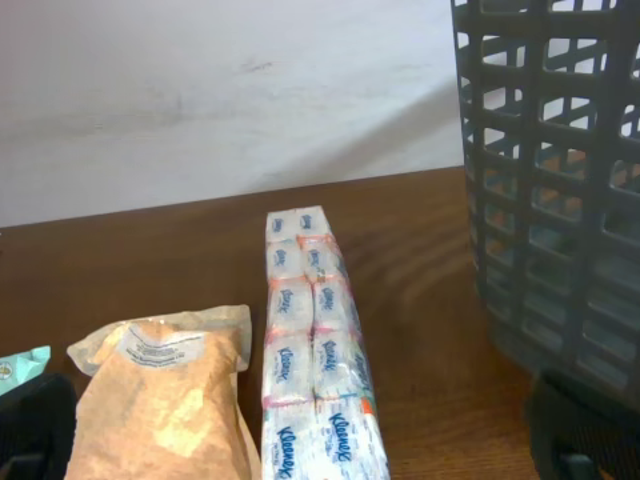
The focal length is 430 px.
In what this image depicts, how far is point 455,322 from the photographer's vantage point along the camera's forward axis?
353 mm

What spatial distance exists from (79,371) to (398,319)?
268 mm

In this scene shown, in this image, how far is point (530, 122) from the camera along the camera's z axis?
0.660 ft

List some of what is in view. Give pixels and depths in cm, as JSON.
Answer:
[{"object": "tan paper pouch", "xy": [163, 399], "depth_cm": 29.4}]

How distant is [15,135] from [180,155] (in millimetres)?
215

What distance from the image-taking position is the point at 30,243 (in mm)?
577

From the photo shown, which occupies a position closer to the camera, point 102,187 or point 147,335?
point 147,335

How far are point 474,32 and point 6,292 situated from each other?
527 millimetres

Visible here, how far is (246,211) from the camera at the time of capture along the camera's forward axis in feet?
1.911

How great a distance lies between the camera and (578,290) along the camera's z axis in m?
0.222

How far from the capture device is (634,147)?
0.164 meters

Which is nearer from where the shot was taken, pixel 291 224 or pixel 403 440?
pixel 403 440

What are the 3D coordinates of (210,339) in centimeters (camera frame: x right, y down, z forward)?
(-8.7, 7.9, 34.3)

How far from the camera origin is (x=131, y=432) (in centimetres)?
26.8

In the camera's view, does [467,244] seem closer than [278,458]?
No

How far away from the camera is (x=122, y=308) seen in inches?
16.73

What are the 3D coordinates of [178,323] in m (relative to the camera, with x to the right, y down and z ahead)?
(-0.122, 0.071, 0.370)
